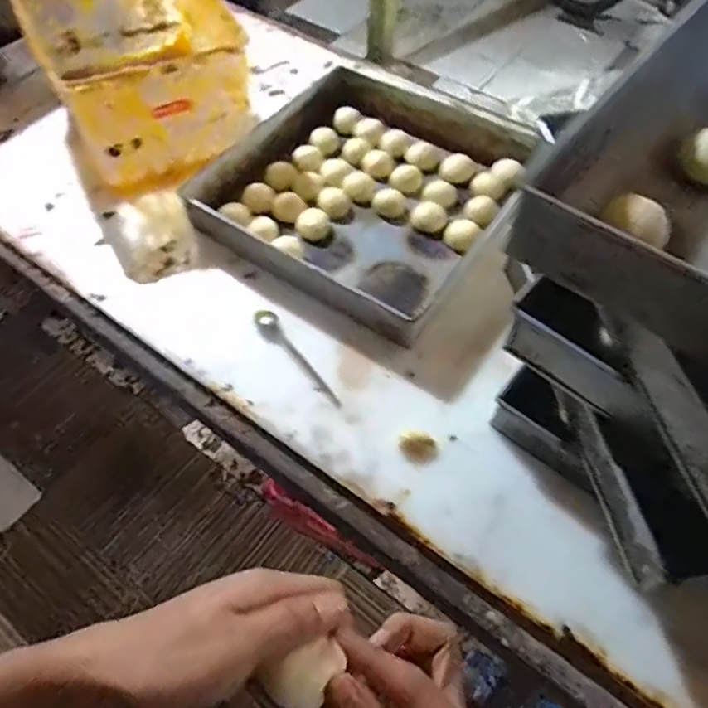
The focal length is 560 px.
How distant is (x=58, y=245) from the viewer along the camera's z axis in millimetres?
849

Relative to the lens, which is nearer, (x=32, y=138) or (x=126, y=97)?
(x=126, y=97)

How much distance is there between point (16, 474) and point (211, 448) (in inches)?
30.29

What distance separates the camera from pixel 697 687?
1.787ft

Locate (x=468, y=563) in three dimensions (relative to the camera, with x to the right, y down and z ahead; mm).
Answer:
(123, 225, 602)

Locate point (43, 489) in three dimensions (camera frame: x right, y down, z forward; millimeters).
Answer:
(-887, 387, 1601)

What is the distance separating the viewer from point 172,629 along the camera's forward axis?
292mm

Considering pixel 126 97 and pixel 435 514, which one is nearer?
pixel 435 514

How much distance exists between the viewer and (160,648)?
0.940ft

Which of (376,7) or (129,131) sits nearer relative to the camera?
(129,131)

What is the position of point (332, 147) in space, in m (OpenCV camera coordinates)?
(-0.036, -0.355, 0.963)

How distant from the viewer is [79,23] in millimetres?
976

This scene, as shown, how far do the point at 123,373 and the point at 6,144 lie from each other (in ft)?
1.883

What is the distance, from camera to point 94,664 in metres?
0.286

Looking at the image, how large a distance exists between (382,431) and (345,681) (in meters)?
0.383

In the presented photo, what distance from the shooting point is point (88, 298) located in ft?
2.584

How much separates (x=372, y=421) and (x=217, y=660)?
1.371 ft

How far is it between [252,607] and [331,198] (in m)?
0.684

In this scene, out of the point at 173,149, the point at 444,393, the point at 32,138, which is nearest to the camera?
the point at 444,393

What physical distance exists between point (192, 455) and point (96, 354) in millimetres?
399

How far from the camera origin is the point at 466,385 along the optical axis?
0.705 metres

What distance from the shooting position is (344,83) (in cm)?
95.4

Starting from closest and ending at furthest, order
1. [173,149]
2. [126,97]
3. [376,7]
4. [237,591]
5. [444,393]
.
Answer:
[237,591]
[444,393]
[126,97]
[173,149]
[376,7]
